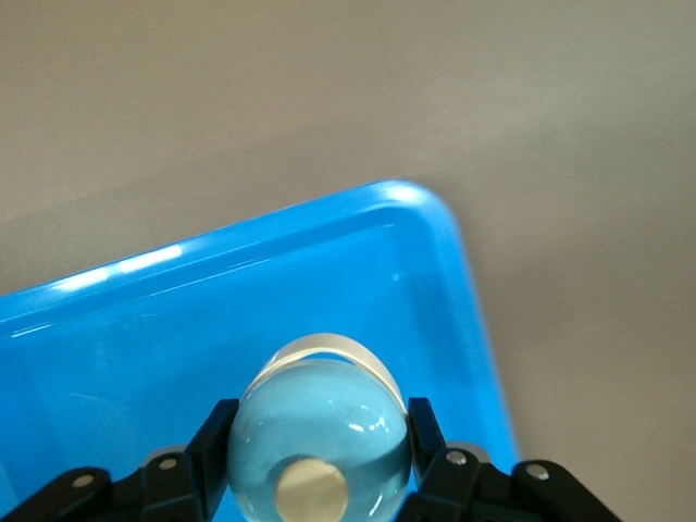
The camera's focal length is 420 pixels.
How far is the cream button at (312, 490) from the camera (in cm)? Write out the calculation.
Real size ≈ 2.0 cm
Edges: (276, 490), (348, 490)
Size in pixels = 348 - 276 = 72 px
Depth = focal length * real size / size in pixels = 420 * 2.0 / 72 = 11.7 cm
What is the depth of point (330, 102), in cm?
24.7
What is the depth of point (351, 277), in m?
0.256
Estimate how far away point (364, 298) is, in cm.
25.7
